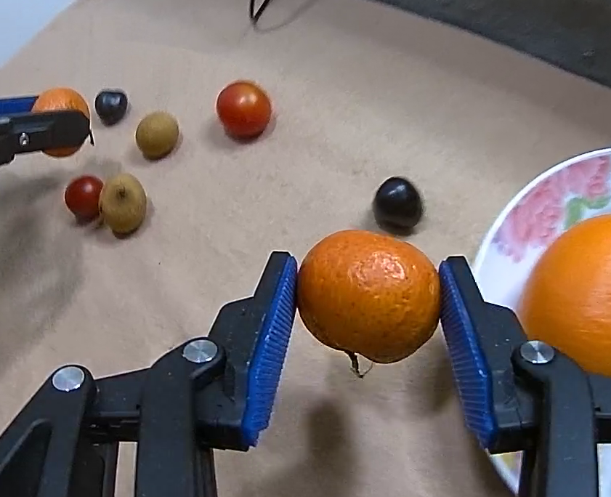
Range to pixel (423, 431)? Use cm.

about 15.5 centimetres

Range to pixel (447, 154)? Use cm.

about 21.8 centimetres

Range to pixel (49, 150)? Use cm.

about 18.3 centimetres

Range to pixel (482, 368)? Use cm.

about 8.0 centimetres

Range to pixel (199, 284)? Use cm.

about 20.4 centimetres

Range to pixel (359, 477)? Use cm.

about 14.9 centimetres

